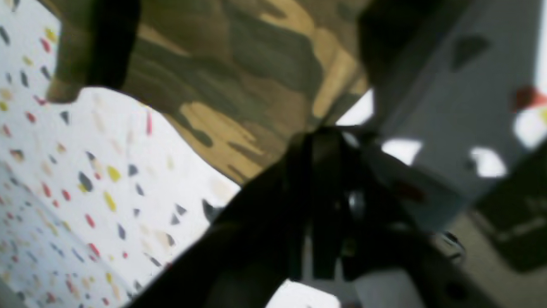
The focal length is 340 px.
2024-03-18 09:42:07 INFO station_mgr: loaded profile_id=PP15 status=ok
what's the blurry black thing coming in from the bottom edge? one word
Gripper
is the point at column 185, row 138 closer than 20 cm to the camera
yes
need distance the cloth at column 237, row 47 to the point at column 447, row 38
Somewhere around 6.8 cm.
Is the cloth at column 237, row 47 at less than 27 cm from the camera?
yes
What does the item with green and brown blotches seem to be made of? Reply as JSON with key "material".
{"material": "fabric"}
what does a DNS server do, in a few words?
Translates domain names to IP addresses
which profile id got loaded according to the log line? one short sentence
The loaded profile id was PP15.
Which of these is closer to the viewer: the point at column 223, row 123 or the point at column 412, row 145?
The point at column 412, row 145, by the look of it.
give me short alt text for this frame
Camouflage cloth on a speckled white surface
